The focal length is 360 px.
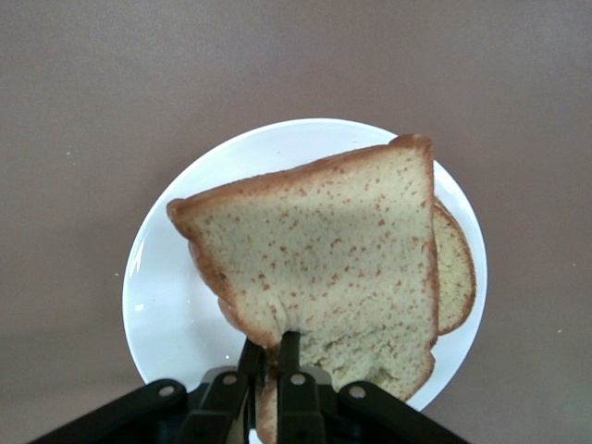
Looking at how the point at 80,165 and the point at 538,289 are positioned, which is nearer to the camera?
the point at 80,165

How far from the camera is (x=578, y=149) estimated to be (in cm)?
25.9

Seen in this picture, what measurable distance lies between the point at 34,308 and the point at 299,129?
0.203 metres

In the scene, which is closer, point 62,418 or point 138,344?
point 138,344

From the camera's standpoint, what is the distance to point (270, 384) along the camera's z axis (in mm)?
143

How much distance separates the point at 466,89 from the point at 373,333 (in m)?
0.176

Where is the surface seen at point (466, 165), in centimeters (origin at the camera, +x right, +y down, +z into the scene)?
(11.8, -4.1, 24.9)

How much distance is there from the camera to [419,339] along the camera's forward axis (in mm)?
170

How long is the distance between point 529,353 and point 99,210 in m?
0.345

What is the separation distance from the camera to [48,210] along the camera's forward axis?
21.6cm

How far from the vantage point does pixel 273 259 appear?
0.465ft

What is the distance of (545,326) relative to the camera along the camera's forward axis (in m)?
0.291

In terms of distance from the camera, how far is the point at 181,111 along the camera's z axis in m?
0.215

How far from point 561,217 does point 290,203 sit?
24.2 centimetres

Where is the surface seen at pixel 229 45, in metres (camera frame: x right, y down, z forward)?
(-0.041, -0.105, 0.211)

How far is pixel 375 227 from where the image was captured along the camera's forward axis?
0.490ft

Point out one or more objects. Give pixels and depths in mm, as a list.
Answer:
- white plate [166,296]: 208 mm

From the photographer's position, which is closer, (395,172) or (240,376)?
(240,376)
